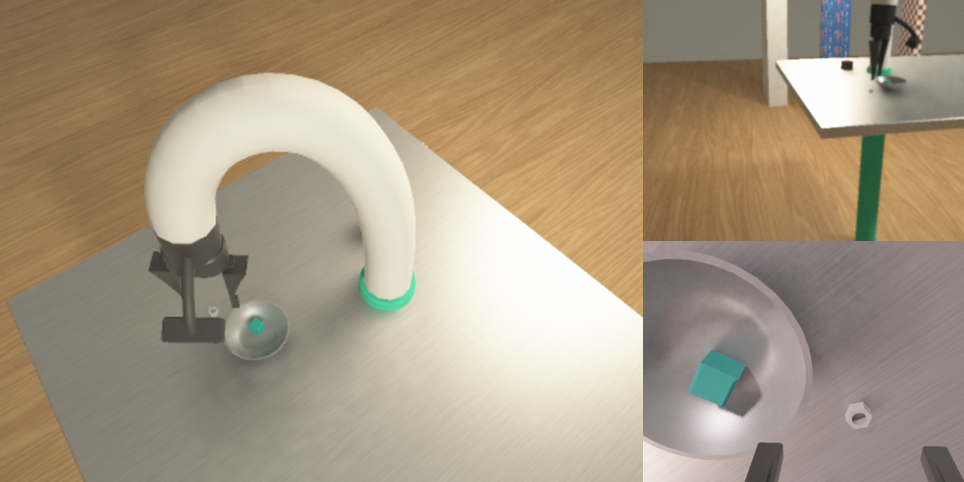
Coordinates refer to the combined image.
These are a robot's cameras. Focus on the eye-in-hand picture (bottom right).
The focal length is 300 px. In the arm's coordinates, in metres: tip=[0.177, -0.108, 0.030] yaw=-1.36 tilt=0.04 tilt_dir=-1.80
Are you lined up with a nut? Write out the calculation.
Nut: pixel (858, 420)
Where the gripper would land: (845, 397)
Offset right in the image ~ 0.008 m
Offset up in the image ~ -0.014 m
Image right, in the arm's axes = (cos(yaw), sin(yaw)) = (cos(-1.36), sin(-1.36)) = (0.209, -0.978)
Image up, in the arm's axes = (-sin(yaw), cos(yaw)) = (0.978, 0.209)
Move = offset right * image right + offset up * image up = 0.008 * (0.209, -0.978) + (-0.014) * (0.978, 0.209) = (-0.012, -0.011) m
Target = tip + move = (0.177, -0.108) + (-0.012, -0.011) = (0.165, -0.119) m
Length of the move = sqrt((-0.012)**2 + (-0.011)**2) = 0.016 m
Lined up (within 0.02 m)? 0.016 < 0.02, so yes
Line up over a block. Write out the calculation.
Block: pixel (716, 378)
Where the gripper would land: (845, 397)
Offset right in the image ~ -0.061 m
Offset up in the image ~ 0.023 m
Image right, in the arm's axes = (cos(yaw), sin(yaw)) = (cos(-1.36), sin(-1.36)) = (0.209, -0.978)
Image up, in the arm's axes = (-sin(yaw), cos(yaw)) = (0.978, 0.209)
Move = offset right * image right + offset up * image up = -0.061 * (0.209, -0.978) + 0.023 * (0.978, 0.209) = (0.010, 0.064) m
Target = tip + move = (0.177, -0.108) + (0.010, 0.064) = (0.187, -0.044) m
Length of the move = sqrt(0.010**2 + 0.064**2) = 0.065 m
Lined up before the move (within 0.02 m)? 0.065 >= 0.02, so no
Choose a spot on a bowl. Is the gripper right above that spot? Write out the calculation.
Bowl: pixel (672, 342)
Where the gripper would land: (845, 397)
Offset right in the image ~ -0.087 m
Offset up in the image ~ 0.034 m
Image right, in the arm's axes = (cos(yaw), sin(yaw)) = (cos(-1.36), sin(-1.36)) = (0.209, -0.978)
Image up, in the arm's axes = (-sin(yaw), cos(yaw)) = (0.978, 0.209)
Move = offset right * image right + offset up * image up = -0.087 * (0.209, -0.978) + 0.034 * (0.978, 0.209) = (0.015, 0.092) m
Target = tip + move = (0.177, -0.108) + (0.015, 0.092) = (0.192, -0.016) m
Length of the move = sqrt(0.015**2 + 0.092**2) = 0.093 m
Lined up (within 0.02 m)? 0.093 >= 0.02, so no
